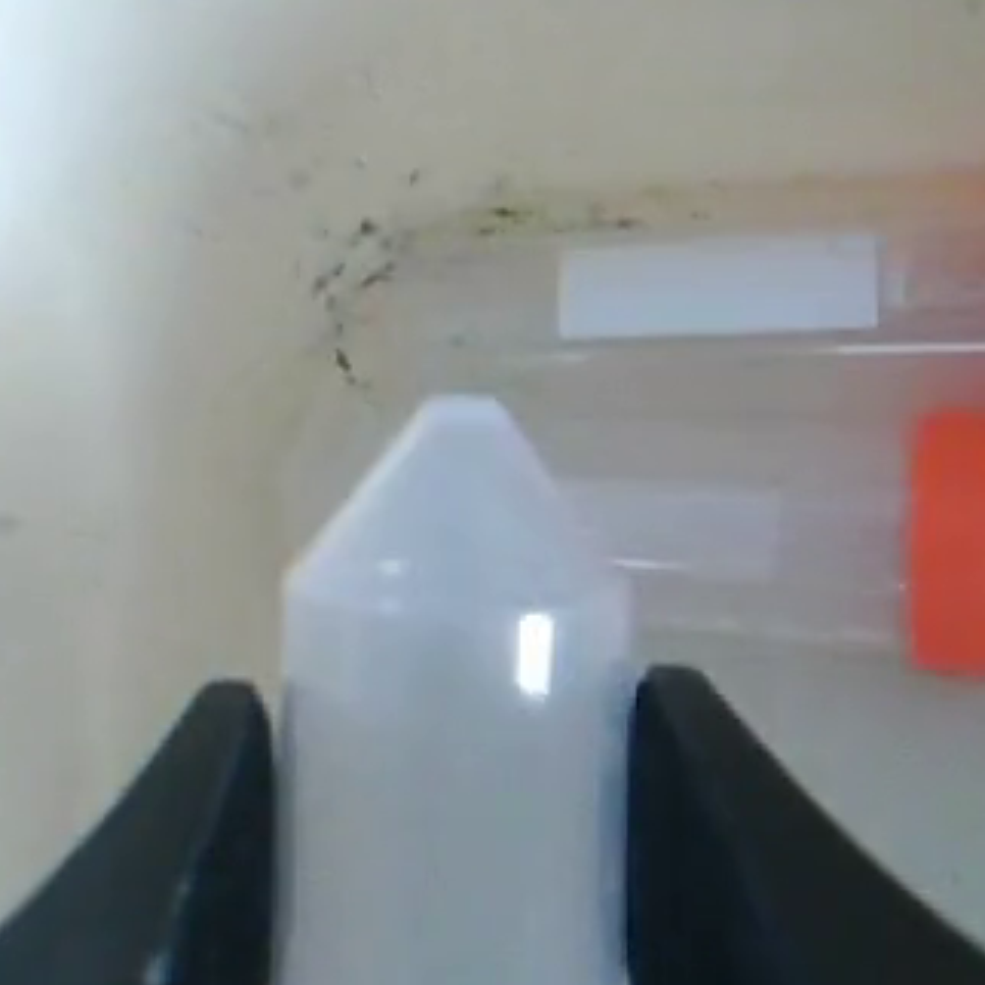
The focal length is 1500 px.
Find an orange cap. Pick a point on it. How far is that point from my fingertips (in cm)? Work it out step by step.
Where the fingertips would meet: pixel (435, 786), depth: about 12.0 cm
Orange cap: pixel (968, 457), depth: about 21.3 cm
Forward = object depth - fingertip depth = 21.3 - 12.0 = 9.3 cm
Right of the fingertips: about 7.5 cm
Down from the fingertips: about -2.2 cm
Straight-line distance = sqrt(forward^2 + right^2 + down^2) = sqrt(9.3^2 + 7.5^2 + (-2.2)^2) = 12.1 cm
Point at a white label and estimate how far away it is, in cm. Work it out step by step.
Position in the image: (747, 282)
Edge pixels: (560, 292), (878, 283)
Apparent size = sqrt((878 - 560)^2 + (292 - 283)^2) = 318 px
Physical size: about 4.8 cm
Distance = focal length * physical size / apparent size = 1500 * 4.8 / 318 = 22.6 cm
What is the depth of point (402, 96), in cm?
19.6
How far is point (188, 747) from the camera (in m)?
0.102
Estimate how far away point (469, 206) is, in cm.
23.0
